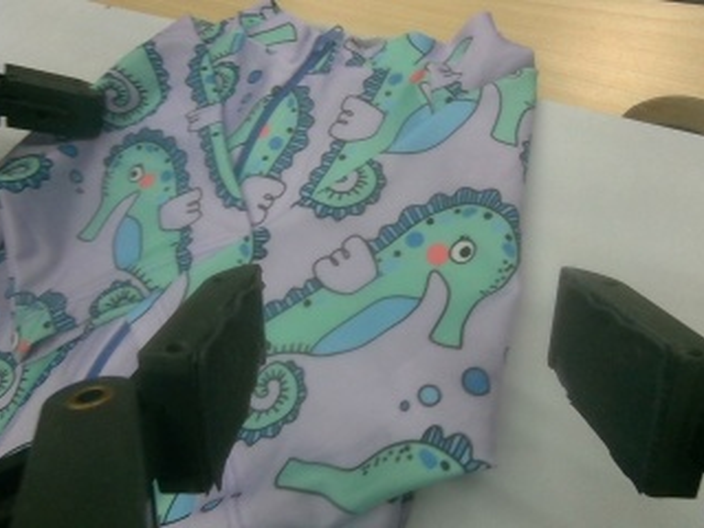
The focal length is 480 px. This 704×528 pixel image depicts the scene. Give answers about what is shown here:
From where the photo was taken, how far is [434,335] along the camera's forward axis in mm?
146

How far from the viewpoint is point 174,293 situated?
0.606 feet

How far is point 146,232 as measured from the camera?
0.213 m

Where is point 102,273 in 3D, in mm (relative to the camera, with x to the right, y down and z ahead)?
(-107, 4, 207)

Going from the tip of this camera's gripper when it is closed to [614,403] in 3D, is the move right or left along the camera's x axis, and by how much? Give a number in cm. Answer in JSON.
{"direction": "right", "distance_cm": 3.2}

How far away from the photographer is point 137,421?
61 mm

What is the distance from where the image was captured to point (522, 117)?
183 millimetres

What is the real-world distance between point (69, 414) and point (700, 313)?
0.165 m

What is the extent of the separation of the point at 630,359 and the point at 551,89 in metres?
0.190

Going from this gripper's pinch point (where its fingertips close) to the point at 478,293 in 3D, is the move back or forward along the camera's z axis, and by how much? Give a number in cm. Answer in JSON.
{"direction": "forward", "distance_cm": 4.3}

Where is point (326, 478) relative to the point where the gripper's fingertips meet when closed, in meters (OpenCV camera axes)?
(-0.019, 0.051, 0.016)

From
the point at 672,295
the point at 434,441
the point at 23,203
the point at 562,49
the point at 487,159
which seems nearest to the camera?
the point at 434,441

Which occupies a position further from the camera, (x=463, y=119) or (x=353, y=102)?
(x=353, y=102)

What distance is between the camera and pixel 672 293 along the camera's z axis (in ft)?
0.486

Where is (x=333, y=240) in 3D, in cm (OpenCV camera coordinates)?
(-0.7, -0.9, 18.5)

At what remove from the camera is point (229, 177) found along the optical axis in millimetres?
211

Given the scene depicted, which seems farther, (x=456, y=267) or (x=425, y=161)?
(x=425, y=161)

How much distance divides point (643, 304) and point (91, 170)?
0.798ft

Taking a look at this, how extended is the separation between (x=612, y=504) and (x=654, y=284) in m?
0.069

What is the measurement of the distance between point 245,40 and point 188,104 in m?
0.047

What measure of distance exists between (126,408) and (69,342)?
0.508 ft

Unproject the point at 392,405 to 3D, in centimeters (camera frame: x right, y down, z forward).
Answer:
(1.1, 4.0, 13.4)

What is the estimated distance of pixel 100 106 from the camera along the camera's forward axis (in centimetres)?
23.6

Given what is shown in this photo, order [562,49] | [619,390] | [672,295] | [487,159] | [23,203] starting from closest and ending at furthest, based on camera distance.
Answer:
[619,390]
[672,295]
[487,159]
[23,203]
[562,49]

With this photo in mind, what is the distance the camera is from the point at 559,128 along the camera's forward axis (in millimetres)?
186

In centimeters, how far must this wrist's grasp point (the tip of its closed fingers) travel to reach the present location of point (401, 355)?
3.8

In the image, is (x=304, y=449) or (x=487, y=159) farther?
(x=487, y=159)
